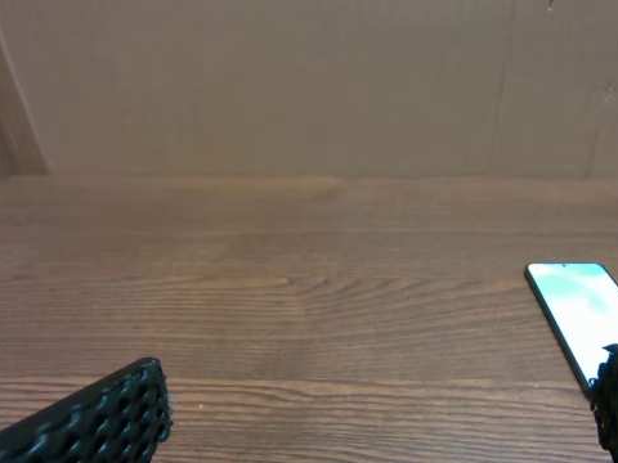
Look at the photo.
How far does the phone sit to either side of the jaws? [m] 0.186 m to the right.
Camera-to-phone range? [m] 0.341 m.
